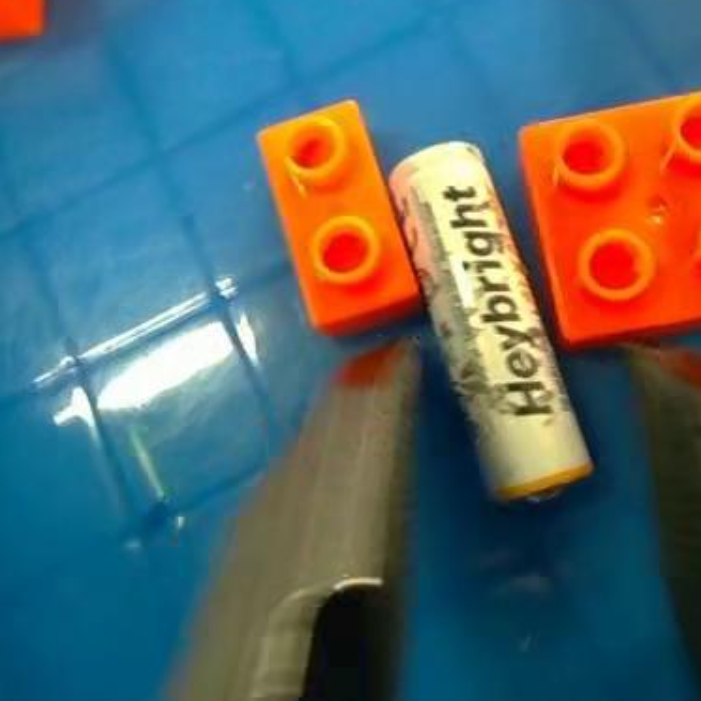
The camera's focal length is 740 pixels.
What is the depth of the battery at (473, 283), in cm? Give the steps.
Actual size ≈ 5.0 cm
Endpoints: (427, 148), (547, 495)
Apparent size = √((547 - 427)² + (495 - 148)²) = 367 px
Distance = focal length · actual size / apparent size = 740 · 5.0 / 367 = 10.1 cm
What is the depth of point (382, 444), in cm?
7.2
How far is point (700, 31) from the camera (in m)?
0.122
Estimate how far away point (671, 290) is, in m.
0.100
